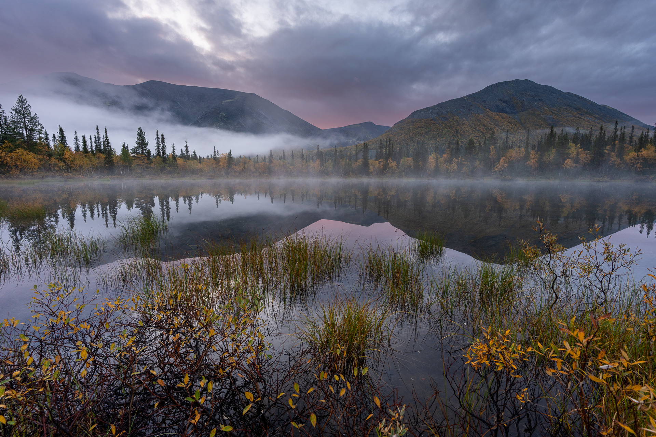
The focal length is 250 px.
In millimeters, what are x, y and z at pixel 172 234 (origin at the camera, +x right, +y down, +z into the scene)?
(-8324, 848, 13523)

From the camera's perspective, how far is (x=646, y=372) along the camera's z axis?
2.49 meters

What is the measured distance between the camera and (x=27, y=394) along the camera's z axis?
92.4 inches

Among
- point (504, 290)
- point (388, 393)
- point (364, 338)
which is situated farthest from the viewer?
point (504, 290)

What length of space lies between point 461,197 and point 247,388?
119ft

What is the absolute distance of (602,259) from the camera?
9141 mm

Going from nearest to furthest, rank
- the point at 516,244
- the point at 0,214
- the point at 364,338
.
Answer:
the point at 364,338, the point at 516,244, the point at 0,214

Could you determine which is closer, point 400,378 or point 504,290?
point 400,378

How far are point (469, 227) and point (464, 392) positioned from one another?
47.4 ft

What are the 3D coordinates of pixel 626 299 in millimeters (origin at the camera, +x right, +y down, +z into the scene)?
(6527, 1773, 5535)

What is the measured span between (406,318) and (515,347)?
2194 millimetres

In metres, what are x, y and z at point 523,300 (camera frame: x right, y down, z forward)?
(4.44, 1.87, 5.75)

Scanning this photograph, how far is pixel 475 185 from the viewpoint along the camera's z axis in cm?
6931

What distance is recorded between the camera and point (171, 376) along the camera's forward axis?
3.39m

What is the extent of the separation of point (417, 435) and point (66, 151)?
363ft

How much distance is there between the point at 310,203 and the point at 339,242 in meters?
18.1

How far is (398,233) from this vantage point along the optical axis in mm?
14203

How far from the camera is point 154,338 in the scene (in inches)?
122

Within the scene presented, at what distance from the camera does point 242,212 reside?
22016 mm

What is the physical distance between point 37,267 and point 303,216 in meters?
14.7

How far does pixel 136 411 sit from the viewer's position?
103 inches

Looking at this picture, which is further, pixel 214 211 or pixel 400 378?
pixel 214 211

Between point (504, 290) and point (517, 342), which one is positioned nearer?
point (517, 342)
